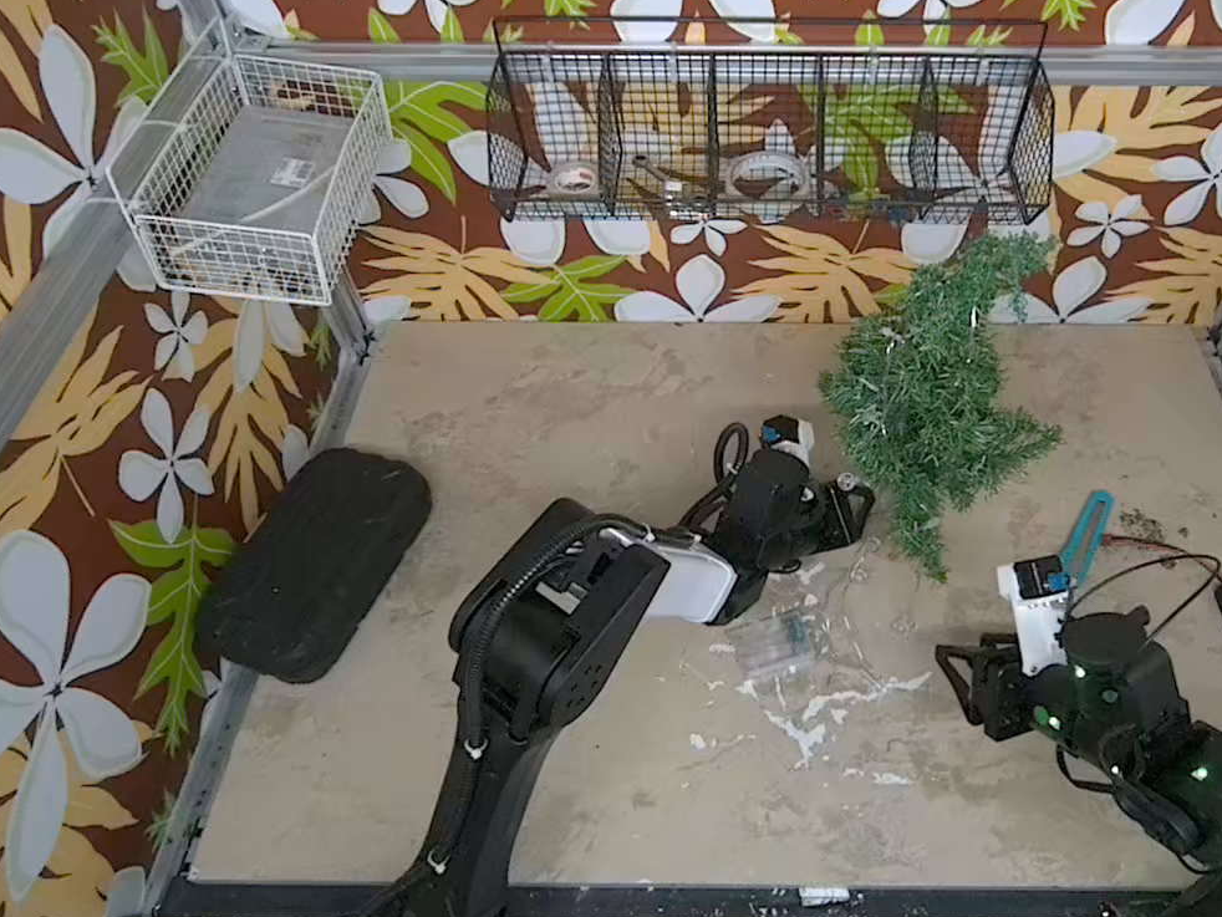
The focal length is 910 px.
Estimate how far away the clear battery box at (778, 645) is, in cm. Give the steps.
Edges: (734, 657), (822, 633)
True span ≈ 9.4 cm
Span in pixels = √((822 - 734)² + (657 - 633)²) = 91 px
Distance = focal length × true span / span in pixels = 910 × 9.4 / 91 = 94.0 cm
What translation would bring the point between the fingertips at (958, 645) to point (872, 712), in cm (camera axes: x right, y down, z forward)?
-7.0, 8.2, 6.3
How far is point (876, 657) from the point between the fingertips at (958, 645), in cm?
12.6
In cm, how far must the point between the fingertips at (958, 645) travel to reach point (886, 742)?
13.0
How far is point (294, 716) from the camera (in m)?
0.903
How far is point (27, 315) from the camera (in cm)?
67.2
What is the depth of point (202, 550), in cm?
92.3
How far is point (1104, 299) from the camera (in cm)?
123.4
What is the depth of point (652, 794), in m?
0.858
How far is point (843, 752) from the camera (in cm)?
88.0
